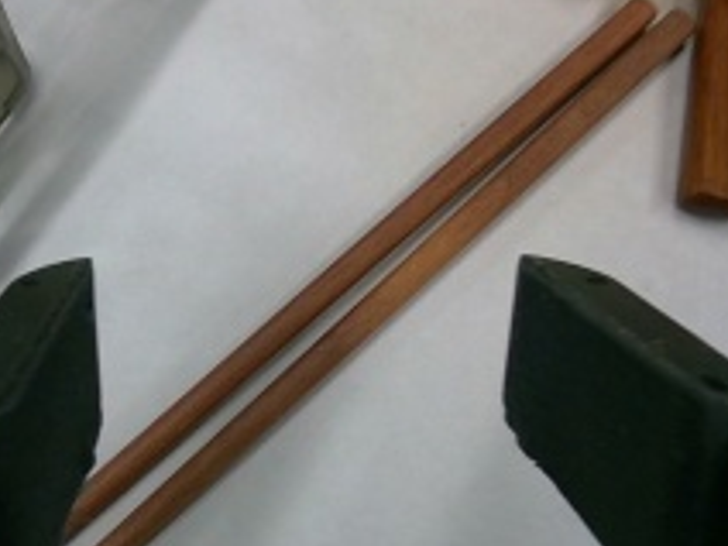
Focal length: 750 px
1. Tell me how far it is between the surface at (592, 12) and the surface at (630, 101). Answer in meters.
0.027
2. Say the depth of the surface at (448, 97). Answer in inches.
7.5
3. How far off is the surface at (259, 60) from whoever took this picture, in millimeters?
186
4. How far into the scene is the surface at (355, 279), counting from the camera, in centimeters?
17.0
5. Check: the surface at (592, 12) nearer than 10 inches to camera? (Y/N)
Y
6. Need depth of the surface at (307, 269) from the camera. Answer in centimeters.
17.1
